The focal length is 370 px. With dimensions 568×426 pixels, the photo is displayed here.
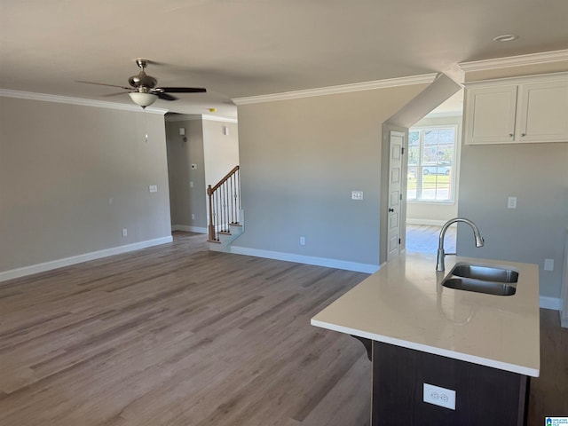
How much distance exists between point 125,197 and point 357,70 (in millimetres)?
4728

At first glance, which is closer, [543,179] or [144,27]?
[144,27]

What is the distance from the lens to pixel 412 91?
4.86 meters

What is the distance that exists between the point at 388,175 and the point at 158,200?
452cm

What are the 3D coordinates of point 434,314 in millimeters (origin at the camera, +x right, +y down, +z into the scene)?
(695, 470, 1732)

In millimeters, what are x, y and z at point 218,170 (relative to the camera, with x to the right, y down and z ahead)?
(-1558, -1007, 8953)

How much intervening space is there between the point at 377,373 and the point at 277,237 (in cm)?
469

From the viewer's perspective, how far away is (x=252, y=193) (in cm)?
652

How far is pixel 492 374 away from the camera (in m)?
1.44

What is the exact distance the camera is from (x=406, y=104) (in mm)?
4953

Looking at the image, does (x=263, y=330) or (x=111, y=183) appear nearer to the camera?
(x=263, y=330)

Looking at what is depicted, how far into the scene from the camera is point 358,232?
18.1 feet

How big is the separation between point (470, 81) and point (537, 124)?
34.3 inches

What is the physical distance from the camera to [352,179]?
5.48 m

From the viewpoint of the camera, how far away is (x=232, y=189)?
29.1 feet

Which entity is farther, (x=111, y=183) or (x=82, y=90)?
(x=111, y=183)

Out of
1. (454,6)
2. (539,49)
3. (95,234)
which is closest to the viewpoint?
(454,6)

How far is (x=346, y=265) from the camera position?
568 centimetres

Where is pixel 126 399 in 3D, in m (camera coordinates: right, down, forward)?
(-1.10, 1.31, 2.63)

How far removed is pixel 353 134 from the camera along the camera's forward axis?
17.6 ft

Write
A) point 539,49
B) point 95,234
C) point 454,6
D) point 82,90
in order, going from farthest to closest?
point 95,234
point 82,90
point 539,49
point 454,6

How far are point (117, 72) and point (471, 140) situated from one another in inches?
158

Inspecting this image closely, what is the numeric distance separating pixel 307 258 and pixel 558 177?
3.47 metres
